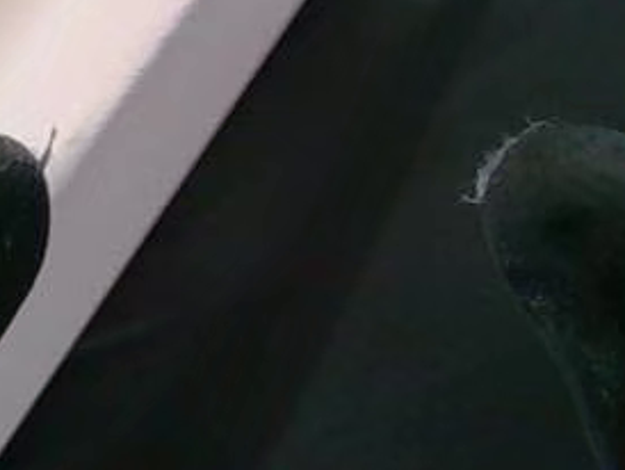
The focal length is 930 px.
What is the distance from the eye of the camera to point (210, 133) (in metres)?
0.156

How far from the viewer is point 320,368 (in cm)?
14.5

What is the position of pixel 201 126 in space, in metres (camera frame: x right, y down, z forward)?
(-0.018, -0.018, 0.152)

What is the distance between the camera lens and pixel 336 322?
0.487 feet

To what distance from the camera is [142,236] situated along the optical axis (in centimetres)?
15.3

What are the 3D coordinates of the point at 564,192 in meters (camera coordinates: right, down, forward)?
(0.023, -0.004, 0.089)

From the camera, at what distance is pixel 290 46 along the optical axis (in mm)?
177

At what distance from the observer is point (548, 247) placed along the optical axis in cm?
9.3

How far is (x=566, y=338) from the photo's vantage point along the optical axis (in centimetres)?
9.0

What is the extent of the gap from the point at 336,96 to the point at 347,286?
3.8cm

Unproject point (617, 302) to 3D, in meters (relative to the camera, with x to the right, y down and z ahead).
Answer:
(0.025, 0.005, 0.081)

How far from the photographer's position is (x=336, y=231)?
6.17 inches

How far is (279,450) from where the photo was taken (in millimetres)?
141
